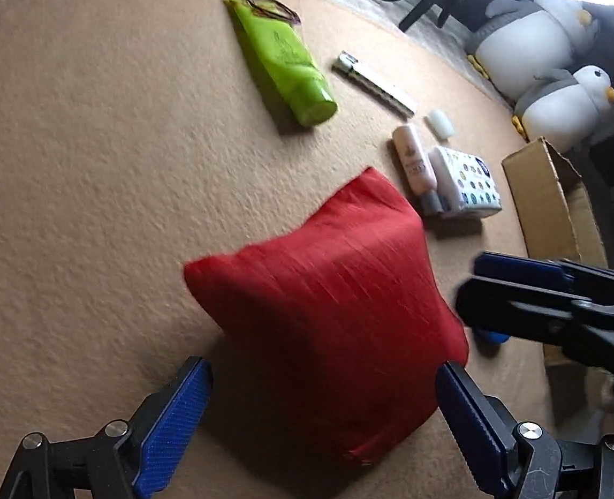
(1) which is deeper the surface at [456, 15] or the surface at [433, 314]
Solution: The surface at [456, 15] lies farther out.
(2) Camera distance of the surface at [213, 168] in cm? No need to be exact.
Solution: 16 cm.
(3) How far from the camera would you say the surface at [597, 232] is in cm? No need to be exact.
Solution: 34 cm, roughly.
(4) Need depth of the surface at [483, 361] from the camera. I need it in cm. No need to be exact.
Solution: 21 cm.
